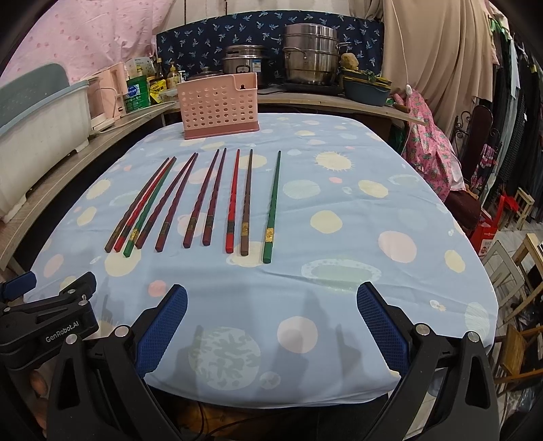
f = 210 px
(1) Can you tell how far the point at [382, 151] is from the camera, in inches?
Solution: Roughly 15.2 inches.
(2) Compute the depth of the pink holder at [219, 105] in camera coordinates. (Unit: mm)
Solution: Around 408 millimetres.
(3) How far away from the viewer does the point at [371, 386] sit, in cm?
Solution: Maybe 10.4 centimetres.
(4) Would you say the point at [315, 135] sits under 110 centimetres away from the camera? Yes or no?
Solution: Yes.
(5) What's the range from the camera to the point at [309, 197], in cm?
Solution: It's roughly 26.0 centimetres from the lens.
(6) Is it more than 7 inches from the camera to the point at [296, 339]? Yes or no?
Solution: No.
